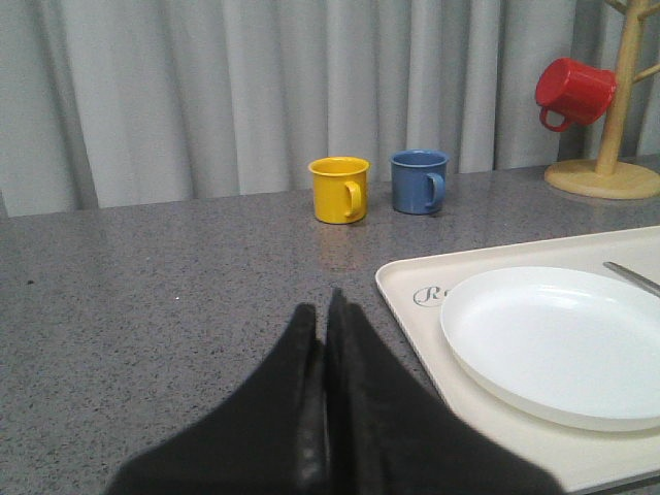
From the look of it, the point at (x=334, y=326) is five inches from the camera.
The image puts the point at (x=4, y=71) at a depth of twenty-five inches.
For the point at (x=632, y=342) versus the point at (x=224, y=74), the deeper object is the point at (x=224, y=74).
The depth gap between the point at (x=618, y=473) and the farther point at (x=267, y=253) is twelve inches.
